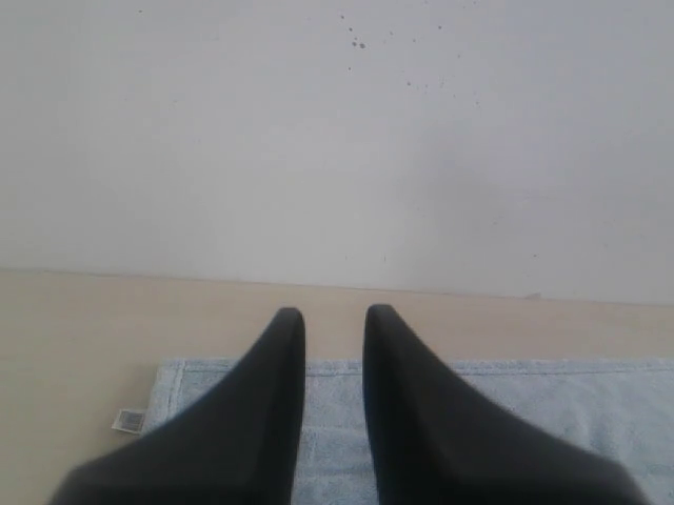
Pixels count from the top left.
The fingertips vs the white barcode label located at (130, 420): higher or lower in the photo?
higher
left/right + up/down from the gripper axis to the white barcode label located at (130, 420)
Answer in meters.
0.166 left and 0.219 down
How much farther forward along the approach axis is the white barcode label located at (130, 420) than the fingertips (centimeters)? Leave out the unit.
23.8
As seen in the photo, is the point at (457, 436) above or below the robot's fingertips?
below
